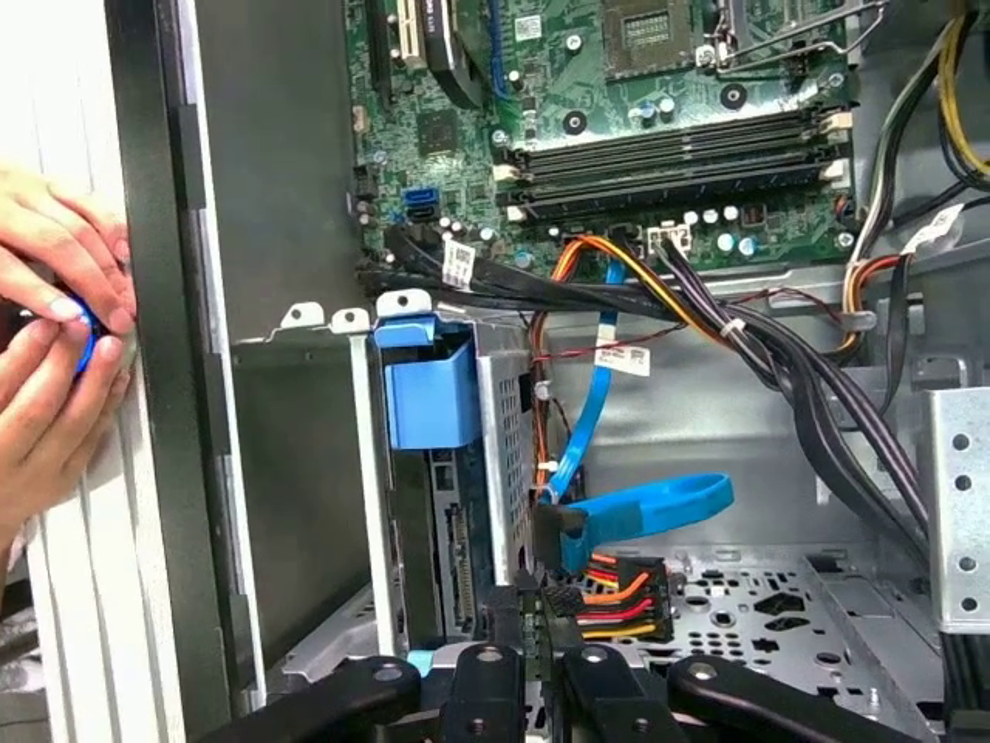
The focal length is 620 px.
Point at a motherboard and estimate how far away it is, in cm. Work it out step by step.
Location: (523, 124)
Edges: (355, 136), (851, 136)
Size in pixels = 851 - 355 = 496 px
Actual size ~ 24.4 cm
Depth = focal length * actual size / size in pixels = 620 * 24.4 / 496 = 30.5 cm
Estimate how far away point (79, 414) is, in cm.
36.9
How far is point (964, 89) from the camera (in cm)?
27.2
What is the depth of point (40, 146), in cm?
41.2
